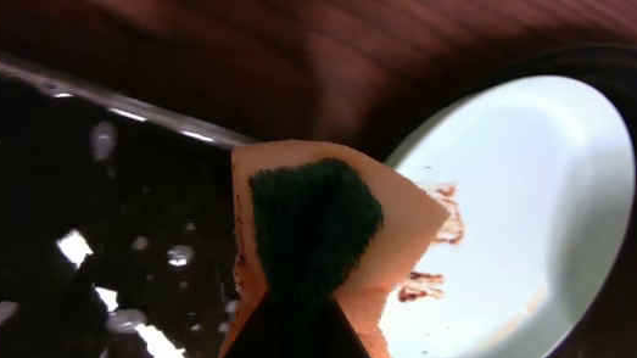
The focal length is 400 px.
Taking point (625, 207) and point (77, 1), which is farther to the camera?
point (625, 207)

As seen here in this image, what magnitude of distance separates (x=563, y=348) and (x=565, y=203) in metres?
0.112

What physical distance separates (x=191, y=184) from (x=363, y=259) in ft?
0.345

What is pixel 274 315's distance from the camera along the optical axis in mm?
78

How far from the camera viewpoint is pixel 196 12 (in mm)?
158

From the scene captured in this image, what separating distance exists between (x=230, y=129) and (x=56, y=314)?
0.111 m

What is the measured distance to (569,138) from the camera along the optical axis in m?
0.236

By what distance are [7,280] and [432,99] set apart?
21.1 centimetres

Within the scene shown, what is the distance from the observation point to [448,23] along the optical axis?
0.199m

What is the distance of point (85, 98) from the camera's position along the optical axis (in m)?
0.150

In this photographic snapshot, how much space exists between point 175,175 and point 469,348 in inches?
8.27

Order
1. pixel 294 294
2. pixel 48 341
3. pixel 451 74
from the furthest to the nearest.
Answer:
pixel 451 74 → pixel 48 341 → pixel 294 294

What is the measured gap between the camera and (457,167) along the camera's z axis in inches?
8.44

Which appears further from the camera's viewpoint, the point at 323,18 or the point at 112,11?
the point at 323,18

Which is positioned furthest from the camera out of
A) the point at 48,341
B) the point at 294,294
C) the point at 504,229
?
the point at 504,229

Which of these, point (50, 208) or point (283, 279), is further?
point (50, 208)

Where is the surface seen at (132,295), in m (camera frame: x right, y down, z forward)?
(-0.085, 0.053, 0.175)

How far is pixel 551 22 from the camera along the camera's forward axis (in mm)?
220

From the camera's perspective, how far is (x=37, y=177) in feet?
0.493

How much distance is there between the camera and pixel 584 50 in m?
0.218

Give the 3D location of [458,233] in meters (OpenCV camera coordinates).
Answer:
(0.078, 0.030, 0.228)

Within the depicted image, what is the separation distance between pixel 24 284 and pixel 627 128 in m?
0.334

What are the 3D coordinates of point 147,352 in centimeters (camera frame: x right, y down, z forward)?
(-8.1, 8.3, 18.4)
